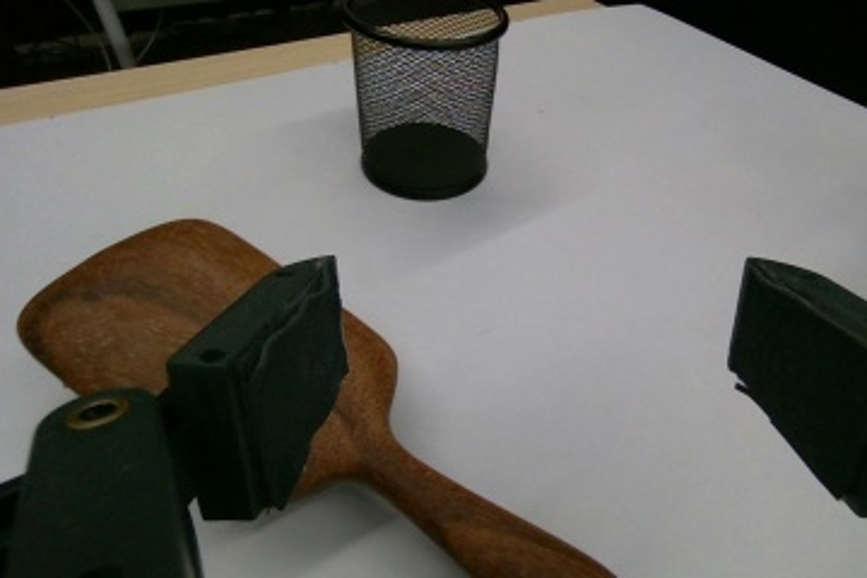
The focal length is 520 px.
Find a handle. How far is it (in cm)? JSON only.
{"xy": [499, 547], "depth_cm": 16.6}
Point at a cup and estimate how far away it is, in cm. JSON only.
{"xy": [425, 42], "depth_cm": 25.2}
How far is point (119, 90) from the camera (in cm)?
41.0
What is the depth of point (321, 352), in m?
0.092
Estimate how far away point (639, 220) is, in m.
0.335
